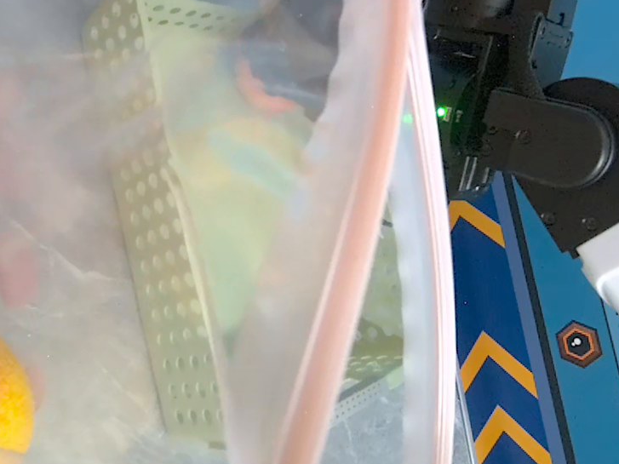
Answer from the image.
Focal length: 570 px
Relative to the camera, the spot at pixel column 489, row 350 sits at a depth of 72.5 centimetres.
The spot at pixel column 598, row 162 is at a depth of 24.6 centimetres.
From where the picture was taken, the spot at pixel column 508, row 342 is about 71.1 centimetres away.
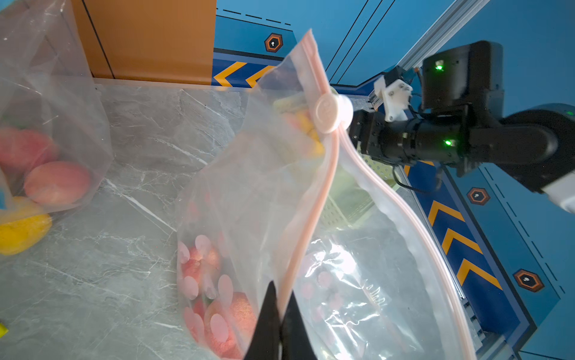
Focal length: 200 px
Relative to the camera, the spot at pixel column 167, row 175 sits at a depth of 37.9 centimetres.
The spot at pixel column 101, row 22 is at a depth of 34.8 centimetres.
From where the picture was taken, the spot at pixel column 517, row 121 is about 19.8 centimetres away.
